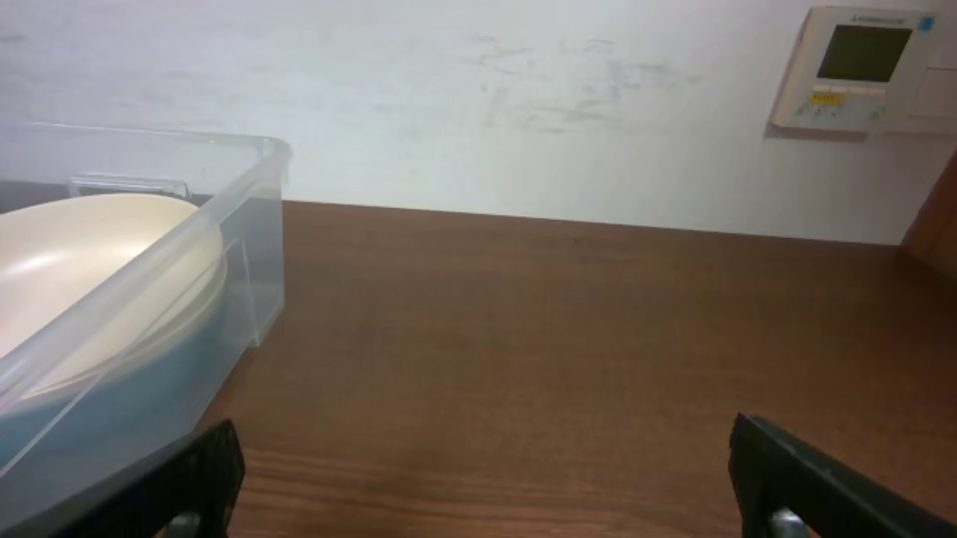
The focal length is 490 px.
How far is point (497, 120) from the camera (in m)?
0.564
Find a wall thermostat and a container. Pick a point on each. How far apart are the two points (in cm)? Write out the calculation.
Wall thermostat: at (859, 60), depth: about 50.2 cm
Container: at (87, 423), depth: about 21.1 cm
Difference in the image plane: about 63.9 cm
Depth difference = 50.2 - 21.1 = 29.1 cm
Distance = sqrt(difference in the image plane^2 + depth difference^2) = sqrt(63.9^2 + 29.1^2) = 70.2 cm
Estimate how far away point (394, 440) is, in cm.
30.7
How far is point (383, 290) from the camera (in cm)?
45.5
